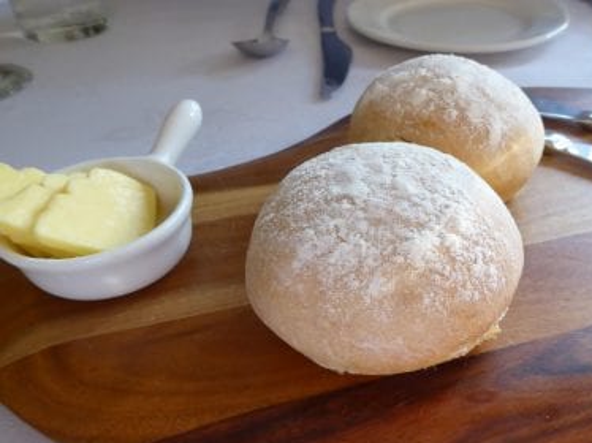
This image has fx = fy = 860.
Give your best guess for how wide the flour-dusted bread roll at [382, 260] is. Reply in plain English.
Approximately 9.0 centimetres.
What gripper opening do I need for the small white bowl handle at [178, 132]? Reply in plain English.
roughly 1.4 centimetres
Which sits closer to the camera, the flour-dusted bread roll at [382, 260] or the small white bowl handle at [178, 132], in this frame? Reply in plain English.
It's the flour-dusted bread roll.
